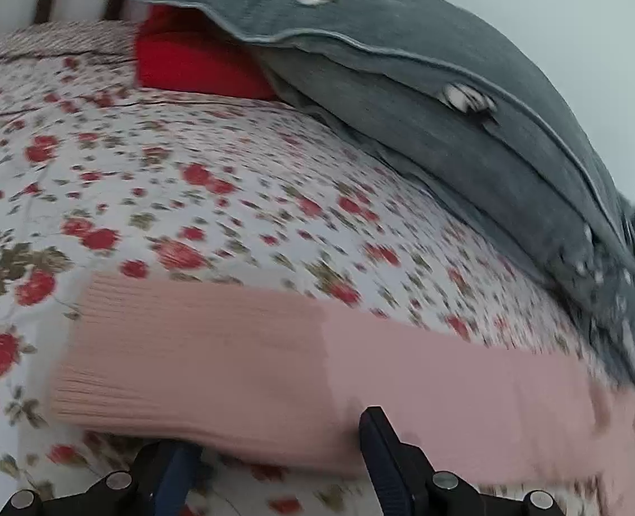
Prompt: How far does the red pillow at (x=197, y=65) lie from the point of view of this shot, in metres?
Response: The red pillow at (x=197, y=65) sits about 0.431 metres away.

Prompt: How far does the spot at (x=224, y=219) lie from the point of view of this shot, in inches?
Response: Roughly 7.3 inches from the viewpoint.

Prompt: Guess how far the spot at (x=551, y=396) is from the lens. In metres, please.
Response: Approximately 0.198 metres.

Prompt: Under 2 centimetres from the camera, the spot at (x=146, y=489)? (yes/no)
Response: No.

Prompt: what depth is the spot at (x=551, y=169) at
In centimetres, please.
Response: Approximately 36.2 centimetres.

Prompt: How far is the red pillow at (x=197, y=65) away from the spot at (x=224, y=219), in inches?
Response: They're about 15.1 inches apart.

